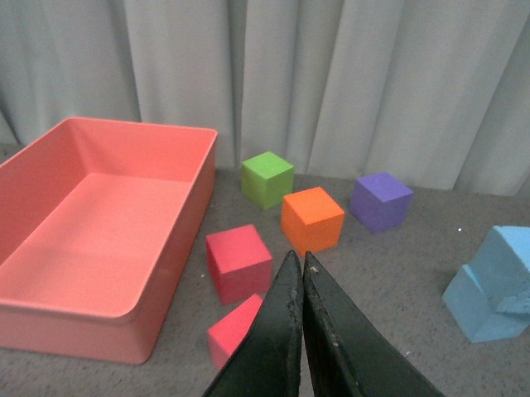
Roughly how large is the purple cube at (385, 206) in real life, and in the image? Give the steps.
Actual size ≈ 8.9 cm
Edges: (355, 184), (402, 219)
Size in the image = √((402 − 355)² + (219 − 184)²) = 59 px
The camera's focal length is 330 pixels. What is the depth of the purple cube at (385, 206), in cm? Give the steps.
Depth = focal length × actual size / size in the image = 330 × 8.9 / 59 = 49.8 cm
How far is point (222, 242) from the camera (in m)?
0.374
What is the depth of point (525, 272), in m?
0.284
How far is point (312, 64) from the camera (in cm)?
50.1
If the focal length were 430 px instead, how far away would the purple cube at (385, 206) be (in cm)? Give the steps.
Depth = focal length × actual size / size in the image = 430 × 8.9 / 59 = 64.9 cm
